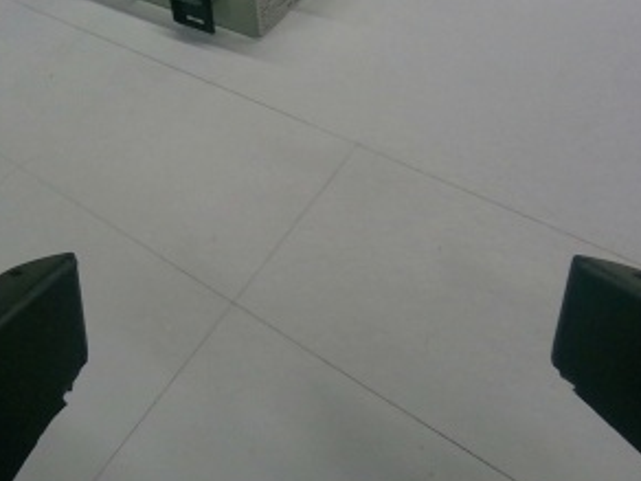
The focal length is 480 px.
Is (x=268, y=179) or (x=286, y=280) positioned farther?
(x=268, y=179)

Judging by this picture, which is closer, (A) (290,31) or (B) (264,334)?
(B) (264,334)

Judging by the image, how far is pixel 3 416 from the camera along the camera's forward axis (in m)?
0.06

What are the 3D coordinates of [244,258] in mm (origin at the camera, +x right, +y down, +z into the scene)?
(-31, 7, 191)

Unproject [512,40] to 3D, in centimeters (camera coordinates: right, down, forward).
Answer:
(9.7, -10.2, 25.5)

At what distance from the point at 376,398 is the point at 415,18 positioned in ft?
0.68

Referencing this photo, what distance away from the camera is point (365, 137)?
22.3 cm

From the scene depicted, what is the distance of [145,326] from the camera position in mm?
176

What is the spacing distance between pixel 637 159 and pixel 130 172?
0.724 feet

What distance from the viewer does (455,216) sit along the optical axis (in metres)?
0.20

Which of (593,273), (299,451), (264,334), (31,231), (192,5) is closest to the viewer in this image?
(593,273)

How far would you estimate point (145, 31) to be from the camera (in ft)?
0.89

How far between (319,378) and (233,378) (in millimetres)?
30

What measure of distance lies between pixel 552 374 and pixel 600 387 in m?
0.09

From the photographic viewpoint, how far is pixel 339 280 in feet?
0.61

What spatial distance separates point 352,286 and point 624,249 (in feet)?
0.34

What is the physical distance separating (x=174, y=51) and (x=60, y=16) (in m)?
0.09

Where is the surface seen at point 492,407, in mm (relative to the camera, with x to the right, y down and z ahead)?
(56, 55, 161)

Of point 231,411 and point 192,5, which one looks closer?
point 231,411

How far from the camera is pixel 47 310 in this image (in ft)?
0.24

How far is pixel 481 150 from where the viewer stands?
0.22m

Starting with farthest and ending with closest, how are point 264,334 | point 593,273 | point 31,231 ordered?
point 31,231 > point 264,334 > point 593,273

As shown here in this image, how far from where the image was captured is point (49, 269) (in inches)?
3.03
